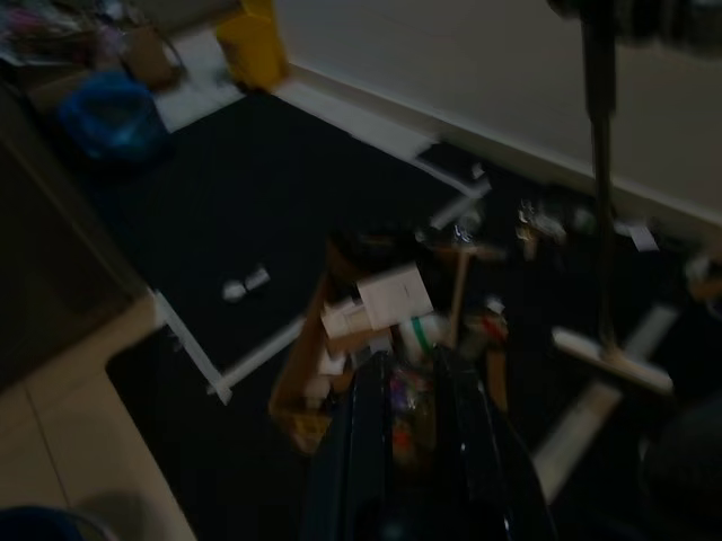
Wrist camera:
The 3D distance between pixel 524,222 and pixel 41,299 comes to 41.8 inches.
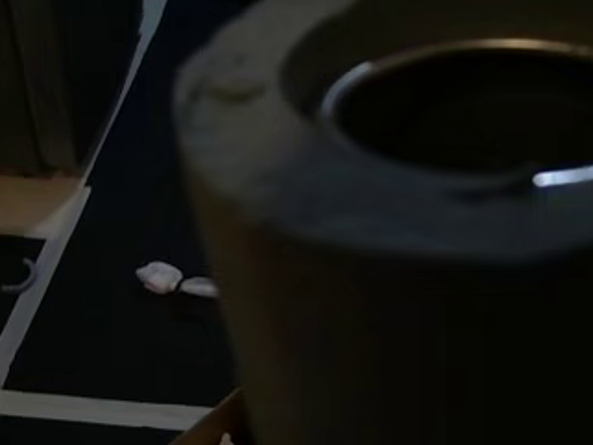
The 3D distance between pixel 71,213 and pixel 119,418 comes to 12.7 inches.
